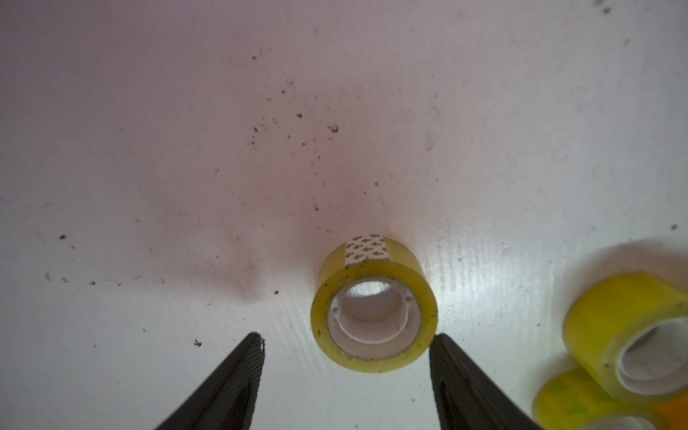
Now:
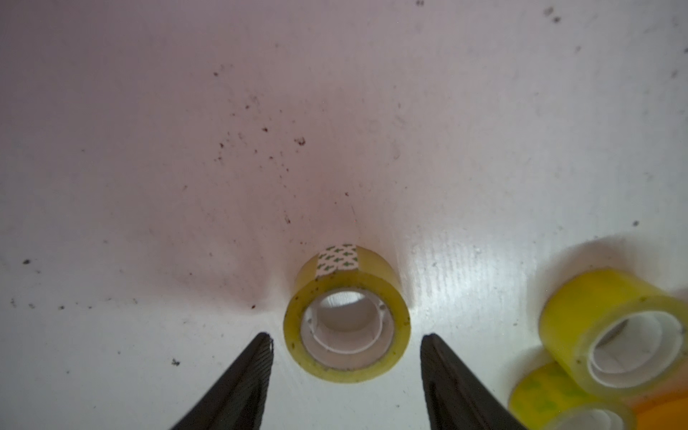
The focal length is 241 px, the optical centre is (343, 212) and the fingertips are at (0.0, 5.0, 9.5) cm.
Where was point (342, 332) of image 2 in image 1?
[365, 322]
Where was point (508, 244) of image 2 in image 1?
[538, 242]
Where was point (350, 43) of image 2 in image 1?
[390, 30]
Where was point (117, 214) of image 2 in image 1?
[149, 194]
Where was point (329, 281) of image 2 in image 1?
[359, 269]
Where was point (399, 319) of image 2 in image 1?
[426, 311]
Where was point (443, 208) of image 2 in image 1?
[473, 202]
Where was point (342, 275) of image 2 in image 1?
[372, 264]
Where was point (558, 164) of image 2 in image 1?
[596, 162]
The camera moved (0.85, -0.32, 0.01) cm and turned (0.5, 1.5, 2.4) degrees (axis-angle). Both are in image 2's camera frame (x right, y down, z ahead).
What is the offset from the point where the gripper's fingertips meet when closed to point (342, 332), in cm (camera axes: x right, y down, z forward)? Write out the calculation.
Match in image 1: (365, 322)
Lens distortion: small
Corrected for the turn = (365, 322) rotated by (-0.5, -1.5, -2.4) degrees = (363, 323)
Disparity in x = 363 - 342 = 21 px
Pixels from centre = 363 - 343 = 20 px
Depth = (focal length * move right - pixels from centre * move ahead) / disparity = (241 * 0.85 - 20 * 0.01) / 21 = (204.85 - 0.2) / 21 = 204.65 / 21 = 9.7 cm
Right of the camera ≈ 0.0 cm
Down from the camera ≈ 4.6 cm
Offset = (right, down, depth) - fingertips = (0.0, 4.6, 9.7) - (0.0, 5.0, 9.5) = (0.0, -0.4, 0.2) cm
If I closed now, would that point be between the fingertips? yes
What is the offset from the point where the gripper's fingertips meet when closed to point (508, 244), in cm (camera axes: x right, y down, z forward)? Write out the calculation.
Match in image 1: (538, 242)
Lens distortion: small
Corrected for the turn = (538, 242) rotated by (-0.5, -1.5, -2.4) degrees = (529, 236)
Disparity in x = 529 - 508 = 21 px
Pixels from centre = 529 - 343 = 186 px
Depth = (focal length * move right - pixels from centre * move ahead) / disparity = (241 * 0.85 - 186 * 0.01) / 21 = (204.85 - 1.86) / 21 = 202.99 / 21 = 9.7 cm
Right of the camera = (x - centre x) * depth / focal length = (508 - 343) * 9.7 / 241 = 6.6 cm
Down from the camera = (y - centre y) * depth / focal length = (244 - 212) * 9.7 / 241 = 1.3 cm
Offset = (right, down, depth) - fingertips = (6.6, 1.3, 9.7) - (0.0, 5.0, 9.5) = (6.6, -3.7, 0.2) cm
If I closed now, would that point be between the fingertips? no
